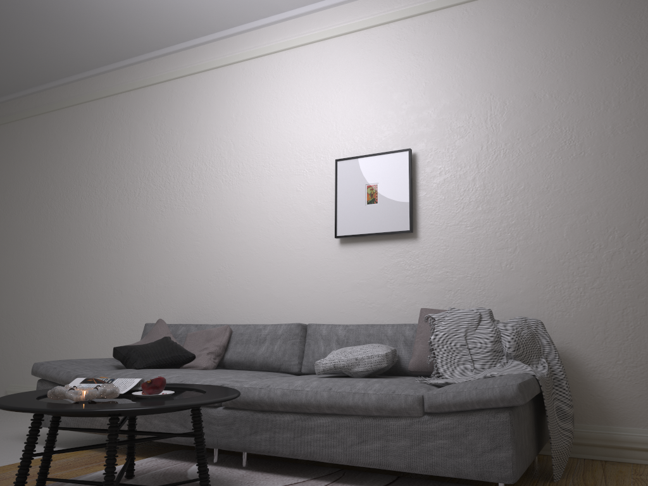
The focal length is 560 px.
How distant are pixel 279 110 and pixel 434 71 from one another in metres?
1.27

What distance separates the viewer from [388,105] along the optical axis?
13.1 feet

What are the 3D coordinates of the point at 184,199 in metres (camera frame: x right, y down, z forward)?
(-1.37, -0.37, 4.74)

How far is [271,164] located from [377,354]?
202cm

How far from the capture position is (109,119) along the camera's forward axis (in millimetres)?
5322

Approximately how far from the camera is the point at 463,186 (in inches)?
144

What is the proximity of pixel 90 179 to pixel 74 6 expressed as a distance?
5.21ft

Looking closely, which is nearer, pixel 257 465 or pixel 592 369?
pixel 257 465

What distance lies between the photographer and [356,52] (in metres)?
4.17

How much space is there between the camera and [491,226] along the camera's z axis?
353 centimetres

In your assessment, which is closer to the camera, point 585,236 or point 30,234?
point 585,236

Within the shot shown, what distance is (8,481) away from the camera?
2635 millimetres

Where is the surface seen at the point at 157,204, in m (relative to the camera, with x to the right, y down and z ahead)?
(-1.64, -0.34, 4.88)

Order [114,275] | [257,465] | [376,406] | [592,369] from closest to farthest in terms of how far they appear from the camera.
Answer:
[376,406] < [257,465] < [592,369] < [114,275]

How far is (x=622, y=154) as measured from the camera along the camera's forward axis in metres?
3.25

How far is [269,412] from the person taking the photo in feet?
9.02

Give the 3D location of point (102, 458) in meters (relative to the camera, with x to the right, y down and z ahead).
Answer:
(-1.35, 1.19, 3.10)

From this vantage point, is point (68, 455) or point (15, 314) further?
point (15, 314)

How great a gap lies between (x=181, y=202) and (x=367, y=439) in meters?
2.97

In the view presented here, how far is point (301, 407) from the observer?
265 cm

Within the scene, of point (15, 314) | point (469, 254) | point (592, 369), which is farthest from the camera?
point (15, 314)

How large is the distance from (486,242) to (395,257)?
24.6 inches

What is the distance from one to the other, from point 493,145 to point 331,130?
4.00 feet
